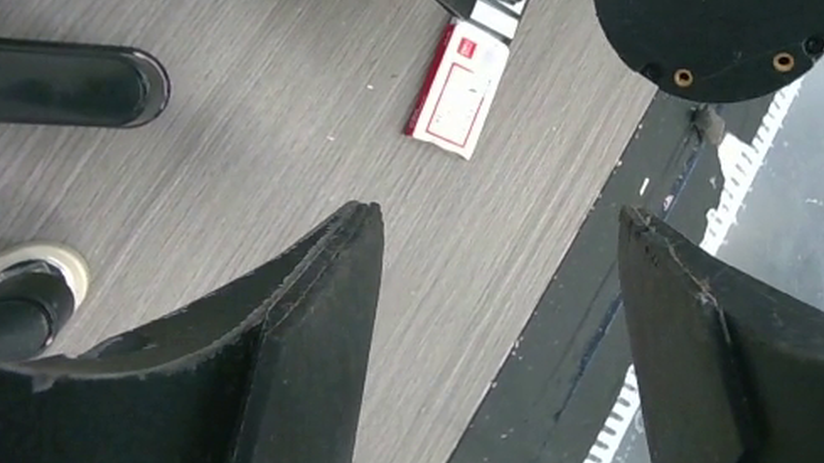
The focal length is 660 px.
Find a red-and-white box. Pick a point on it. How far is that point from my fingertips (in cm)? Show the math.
Where the fingertips would meet: pixel (497, 216), depth ~ 14.9 cm
Red-and-white box: pixel (467, 68), depth ~ 37.4 cm
Ahead = object depth - fingertip depth = 37.4 - 14.9 = 22.5 cm
Right of the fingertips ~ -2.2 cm
Down from the fingertips ~ -5.6 cm
Straight-line distance = sqrt(ahead**2 + right**2 + down**2) = sqrt(22.5**2 + (-2.2)**2 + (-5.6)**2) = 23.3 cm
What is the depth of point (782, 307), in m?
0.087
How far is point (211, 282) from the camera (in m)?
0.323
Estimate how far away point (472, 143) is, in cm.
38.2
